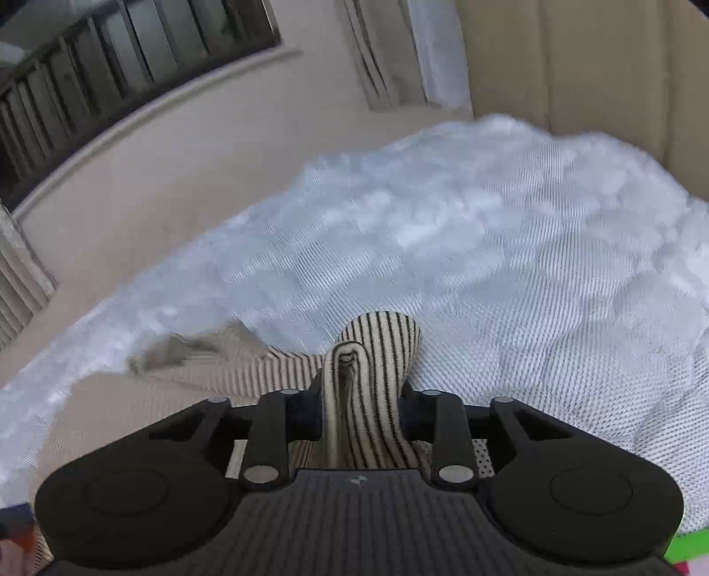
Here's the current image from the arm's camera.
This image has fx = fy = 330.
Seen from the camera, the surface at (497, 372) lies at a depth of 6.1 inches.
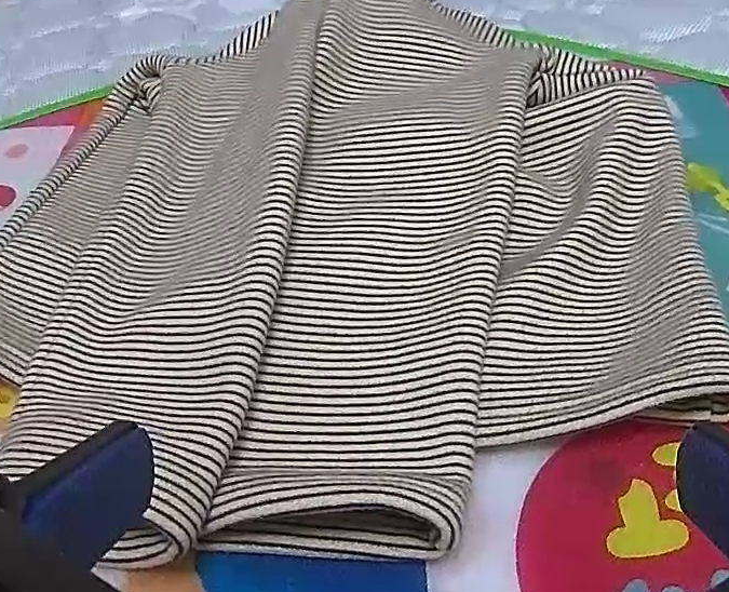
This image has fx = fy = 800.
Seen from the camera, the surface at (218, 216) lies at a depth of 13.3 inches.
